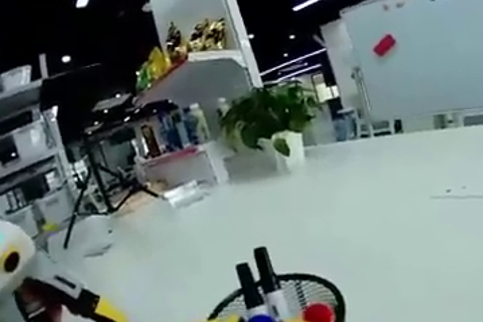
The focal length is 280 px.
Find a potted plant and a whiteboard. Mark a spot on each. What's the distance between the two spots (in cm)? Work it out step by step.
Potted plant: pixel (269, 117), depth ≈ 90.2 cm
Whiteboard: pixel (463, 54), depth ≈ 89.1 cm
Difference in the image plane ≈ 88.7 cm
Depth difference = 90.2 - 89.1 = 1.1 cm
Distance = √(difference in the image plane² + depth difference²) = √(88.7² + 1.1²) = 88.7 cm
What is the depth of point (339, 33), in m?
4.670
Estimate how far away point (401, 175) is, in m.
0.581
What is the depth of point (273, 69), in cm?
530.6
